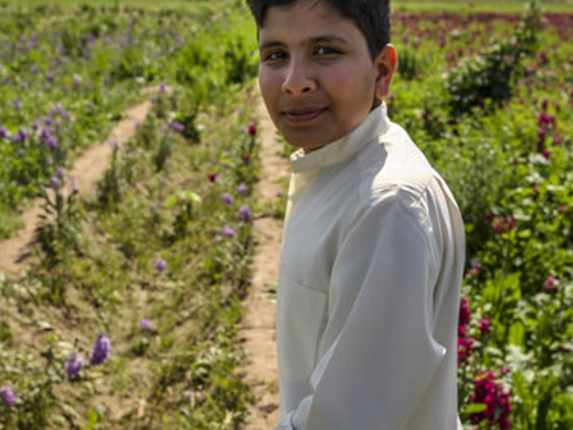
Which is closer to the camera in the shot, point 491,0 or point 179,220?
point 179,220

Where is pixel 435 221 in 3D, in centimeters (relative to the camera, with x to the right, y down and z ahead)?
(28, 1, 101)

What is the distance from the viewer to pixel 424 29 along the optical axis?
20.4 meters

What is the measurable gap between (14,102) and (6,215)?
124 inches

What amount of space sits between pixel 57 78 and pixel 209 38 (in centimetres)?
466

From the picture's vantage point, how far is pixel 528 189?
16.5 ft

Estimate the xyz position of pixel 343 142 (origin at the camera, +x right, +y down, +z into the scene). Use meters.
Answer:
(0.12, -0.15, 1.15)

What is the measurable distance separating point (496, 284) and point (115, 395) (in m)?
2.81

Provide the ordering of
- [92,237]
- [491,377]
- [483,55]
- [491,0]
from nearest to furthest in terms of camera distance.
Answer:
1. [491,377]
2. [92,237]
3. [483,55]
4. [491,0]

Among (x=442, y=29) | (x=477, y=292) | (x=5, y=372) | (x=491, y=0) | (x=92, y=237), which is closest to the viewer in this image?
(x=5, y=372)

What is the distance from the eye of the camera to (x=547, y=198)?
5126mm

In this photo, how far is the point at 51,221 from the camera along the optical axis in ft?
18.5

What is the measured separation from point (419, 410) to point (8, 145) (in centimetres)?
716

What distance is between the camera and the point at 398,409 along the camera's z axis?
3.07 feet

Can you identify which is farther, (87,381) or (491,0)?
(491,0)

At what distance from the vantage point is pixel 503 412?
2.48 meters

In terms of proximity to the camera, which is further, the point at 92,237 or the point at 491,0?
the point at 491,0

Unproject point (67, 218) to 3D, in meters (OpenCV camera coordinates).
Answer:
(-2.01, 0.04, 5.11)

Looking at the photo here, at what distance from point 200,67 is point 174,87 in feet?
2.34

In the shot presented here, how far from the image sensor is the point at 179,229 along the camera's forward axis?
5590 mm

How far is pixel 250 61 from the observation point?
11.6m

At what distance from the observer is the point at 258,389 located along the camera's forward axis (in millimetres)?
3608

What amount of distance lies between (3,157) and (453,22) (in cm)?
2053
